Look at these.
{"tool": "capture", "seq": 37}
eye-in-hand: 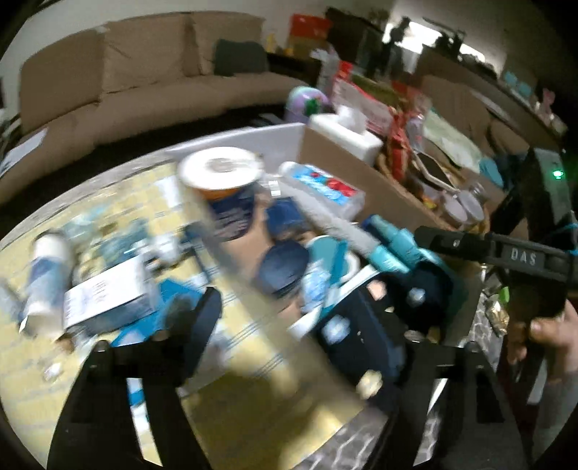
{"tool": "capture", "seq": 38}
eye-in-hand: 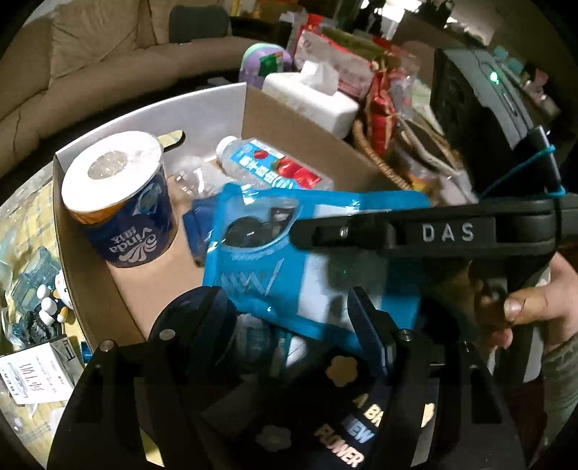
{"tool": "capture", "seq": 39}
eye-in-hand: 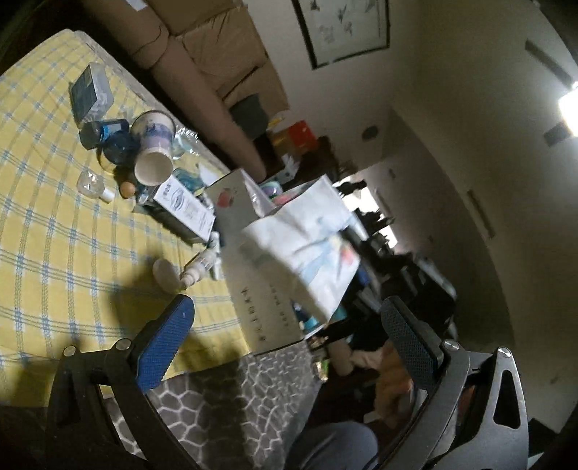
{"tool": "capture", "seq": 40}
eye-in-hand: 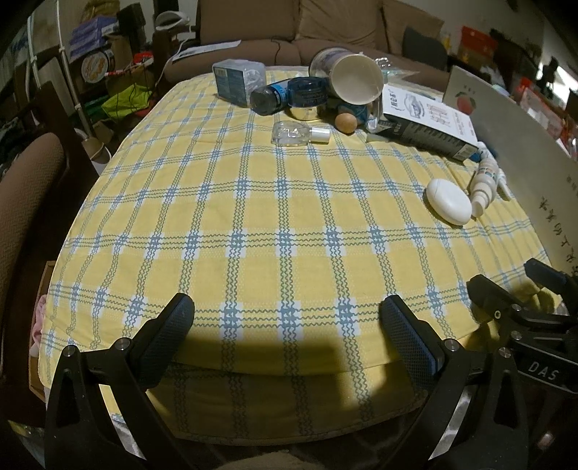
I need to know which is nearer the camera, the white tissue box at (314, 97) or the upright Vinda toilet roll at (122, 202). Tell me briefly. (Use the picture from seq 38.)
The upright Vinda toilet roll.
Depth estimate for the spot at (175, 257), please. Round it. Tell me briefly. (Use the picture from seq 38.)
21 centimetres or so.
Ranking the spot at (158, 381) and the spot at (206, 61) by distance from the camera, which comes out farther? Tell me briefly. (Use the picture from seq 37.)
It would be the spot at (206, 61).
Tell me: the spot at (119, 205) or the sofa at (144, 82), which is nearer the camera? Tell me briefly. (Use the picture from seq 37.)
the spot at (119, 205)
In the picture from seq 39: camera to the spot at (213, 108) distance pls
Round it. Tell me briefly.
Roughly 104 centimetres.
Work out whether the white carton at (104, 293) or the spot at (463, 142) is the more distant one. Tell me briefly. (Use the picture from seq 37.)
The more distant is the spot at (463, 142).
